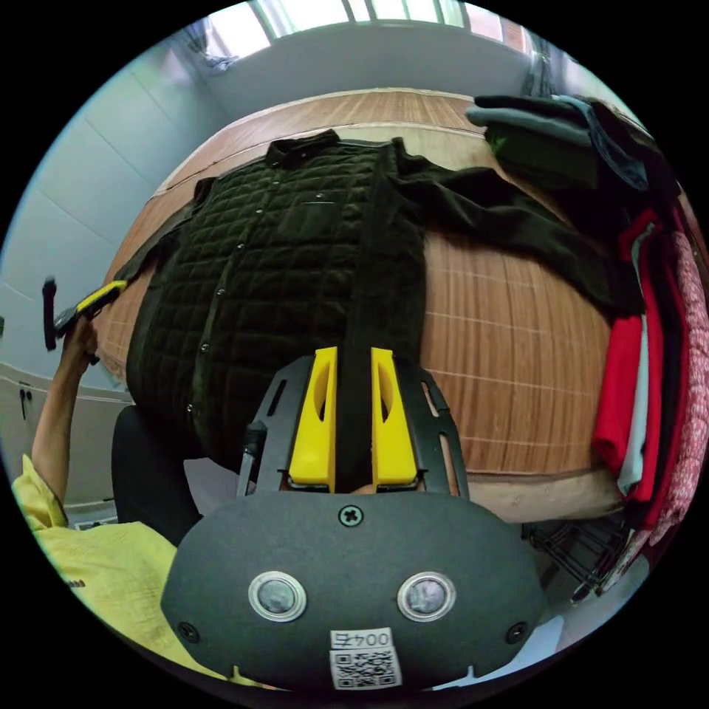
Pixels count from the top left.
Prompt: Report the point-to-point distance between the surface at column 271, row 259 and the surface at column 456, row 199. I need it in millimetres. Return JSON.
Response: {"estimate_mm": 294}

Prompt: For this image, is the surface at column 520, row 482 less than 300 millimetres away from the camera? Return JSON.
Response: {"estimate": true}

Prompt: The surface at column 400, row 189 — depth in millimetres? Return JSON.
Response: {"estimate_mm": 243}

